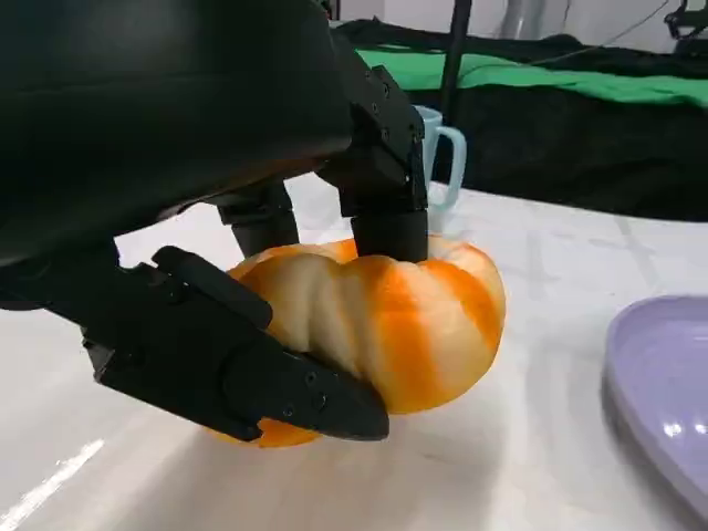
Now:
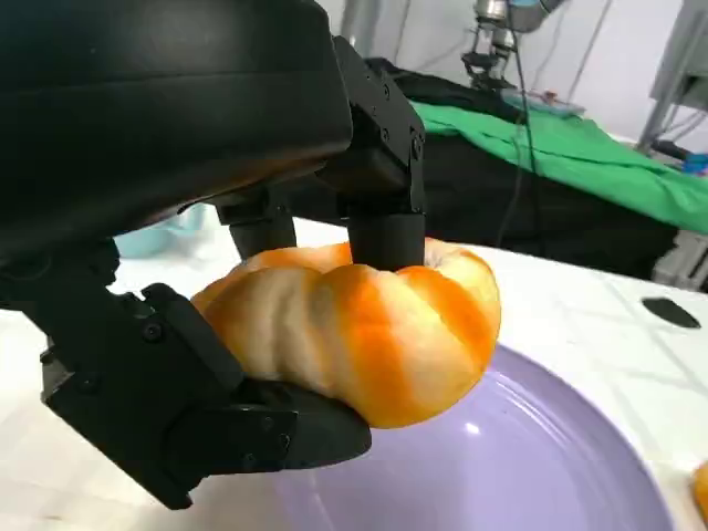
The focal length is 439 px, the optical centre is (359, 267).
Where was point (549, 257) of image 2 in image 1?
out of view
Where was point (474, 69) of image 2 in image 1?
[680, 30]
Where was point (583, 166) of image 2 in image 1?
out of view
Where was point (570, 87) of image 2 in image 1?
out of view
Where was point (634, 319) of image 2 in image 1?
out of view
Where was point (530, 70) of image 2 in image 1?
out of view
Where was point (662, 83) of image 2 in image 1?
out of view
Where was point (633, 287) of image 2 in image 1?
out of view
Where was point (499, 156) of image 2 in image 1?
out of view
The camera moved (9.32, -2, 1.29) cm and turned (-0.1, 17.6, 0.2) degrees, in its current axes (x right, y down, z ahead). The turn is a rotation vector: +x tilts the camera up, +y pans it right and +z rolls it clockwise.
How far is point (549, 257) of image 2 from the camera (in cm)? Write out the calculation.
Same point in image 1: out of view, so can't triangulate
Depth ≈ 73.5 cm
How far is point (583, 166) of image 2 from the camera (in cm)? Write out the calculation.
Same point in image 1: out of view, so can't triangulate
Depth ≈ 67.5 cm
